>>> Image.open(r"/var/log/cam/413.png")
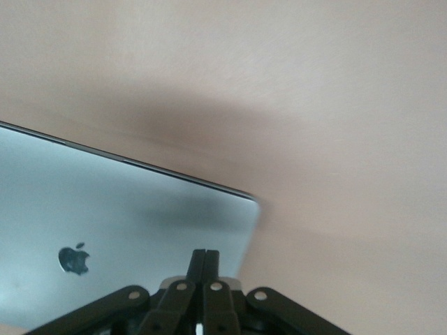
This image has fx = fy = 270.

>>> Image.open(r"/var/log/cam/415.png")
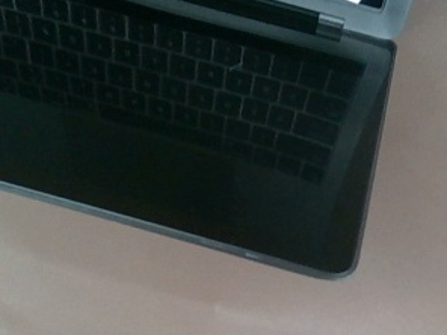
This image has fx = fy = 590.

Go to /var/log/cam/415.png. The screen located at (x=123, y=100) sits 24.8 cm from the camera.
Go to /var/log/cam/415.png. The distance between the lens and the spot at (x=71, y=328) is 57.1 cm.
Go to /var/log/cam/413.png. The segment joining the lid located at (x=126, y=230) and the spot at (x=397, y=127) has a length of 25.9 cm.
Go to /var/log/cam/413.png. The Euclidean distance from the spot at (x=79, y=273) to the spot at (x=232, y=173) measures 18.2 cm.
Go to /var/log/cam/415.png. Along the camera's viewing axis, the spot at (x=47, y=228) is 51.0 cm out.
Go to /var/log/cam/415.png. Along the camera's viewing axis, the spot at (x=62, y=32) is 29.3 cm out.
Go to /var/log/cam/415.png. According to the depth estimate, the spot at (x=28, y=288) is 55.9 cm from the camera.
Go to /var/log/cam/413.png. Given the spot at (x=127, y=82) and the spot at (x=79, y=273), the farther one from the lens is the spot at (x=79, y=273).
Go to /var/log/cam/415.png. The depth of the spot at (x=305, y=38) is 33.4 cm.
